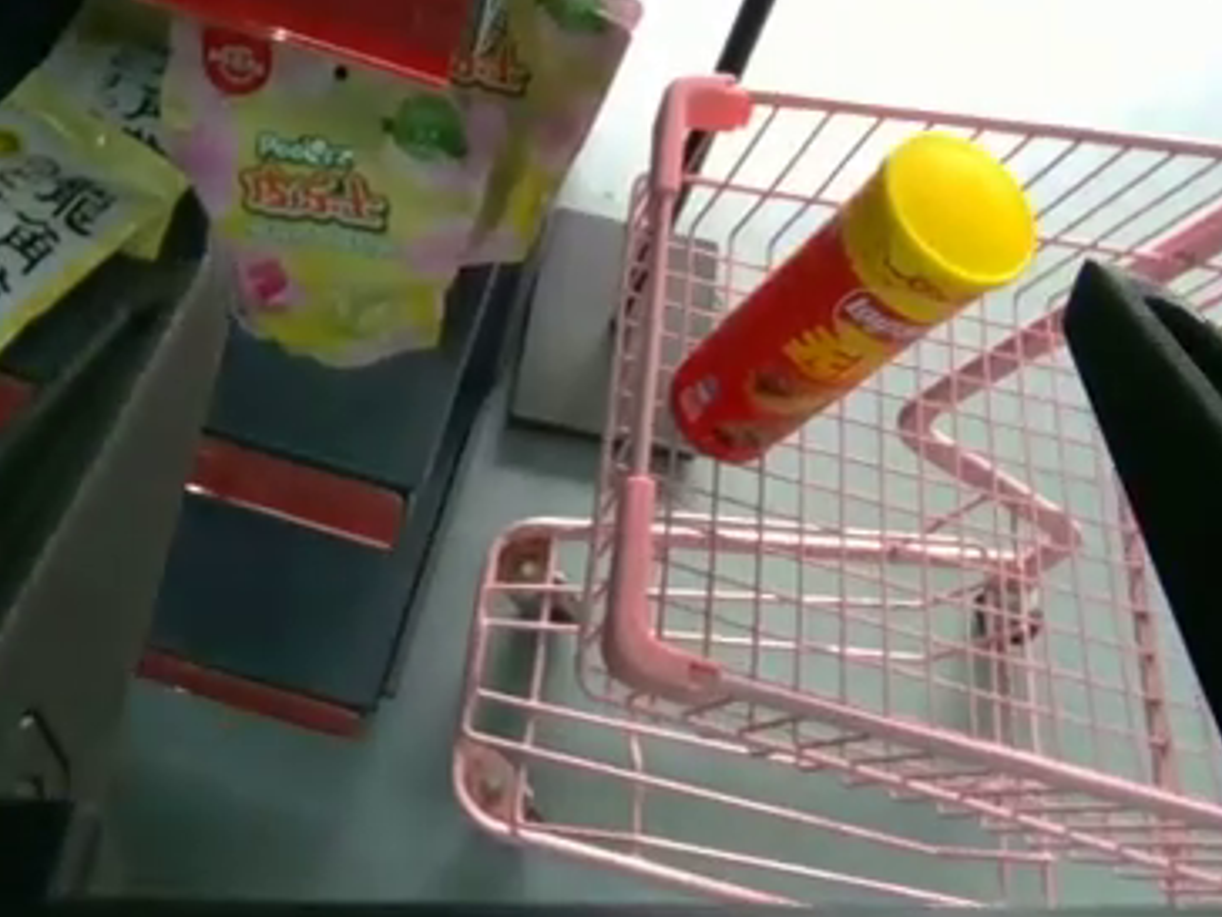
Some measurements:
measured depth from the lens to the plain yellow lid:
42.7 centimetres.
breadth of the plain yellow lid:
6.6 centimetres.
